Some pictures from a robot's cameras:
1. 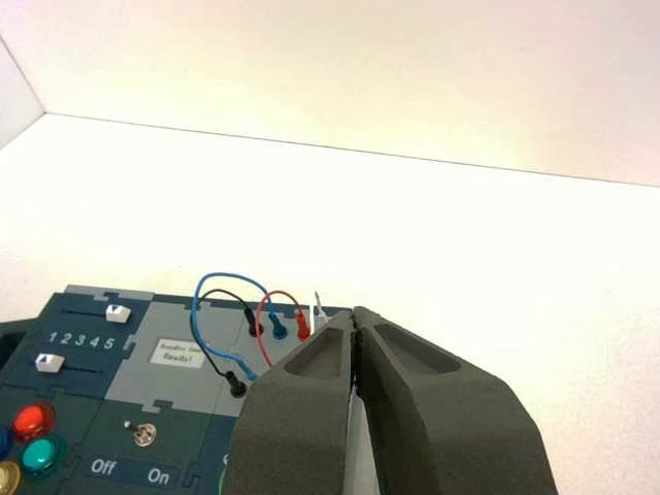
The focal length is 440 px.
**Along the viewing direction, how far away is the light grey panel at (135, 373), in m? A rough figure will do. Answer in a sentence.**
Its depth is about 0.38 meters.

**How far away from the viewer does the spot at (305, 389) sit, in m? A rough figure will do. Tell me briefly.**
Depth: 0.08 meters.

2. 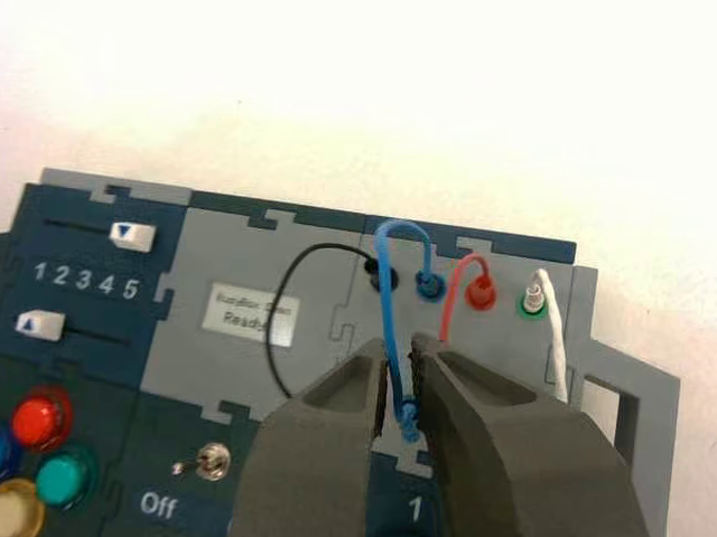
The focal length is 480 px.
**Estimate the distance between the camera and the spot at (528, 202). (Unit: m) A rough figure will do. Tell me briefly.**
Maybe 0.30 meters.

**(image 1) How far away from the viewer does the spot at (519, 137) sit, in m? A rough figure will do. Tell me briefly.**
0.58 meters.

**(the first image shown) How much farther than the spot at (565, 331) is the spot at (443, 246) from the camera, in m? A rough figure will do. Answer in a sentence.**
I'd say 0.09 meters.

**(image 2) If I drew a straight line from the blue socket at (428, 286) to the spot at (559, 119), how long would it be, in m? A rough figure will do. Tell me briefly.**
Around 0.17 meters, point to point.

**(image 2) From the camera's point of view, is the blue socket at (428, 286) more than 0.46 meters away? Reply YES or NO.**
NO

